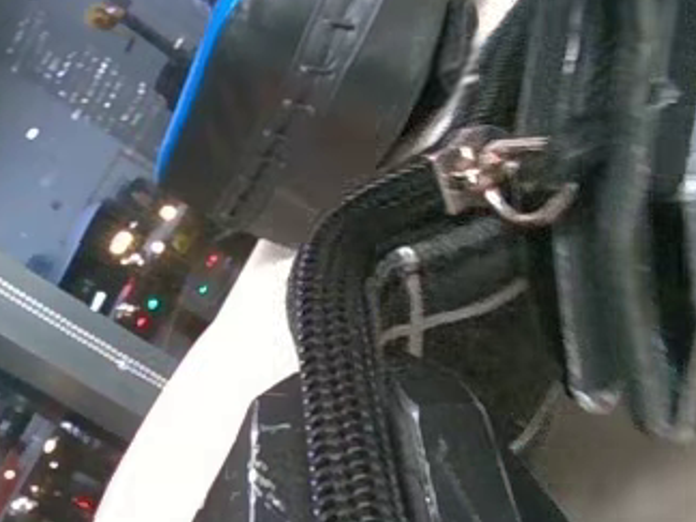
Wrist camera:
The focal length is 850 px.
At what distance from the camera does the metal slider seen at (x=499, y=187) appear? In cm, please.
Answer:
Roughly 10 centimetres.
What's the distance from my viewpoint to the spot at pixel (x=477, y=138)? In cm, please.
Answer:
Roughly 10 centimetres.
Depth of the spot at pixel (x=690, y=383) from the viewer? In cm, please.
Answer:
Roughly 9 centimetres.
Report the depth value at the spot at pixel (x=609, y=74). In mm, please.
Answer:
Roughly 92 millimetres.
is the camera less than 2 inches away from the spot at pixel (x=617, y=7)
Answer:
Nope.
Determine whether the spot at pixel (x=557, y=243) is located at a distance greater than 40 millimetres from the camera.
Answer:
Yep.
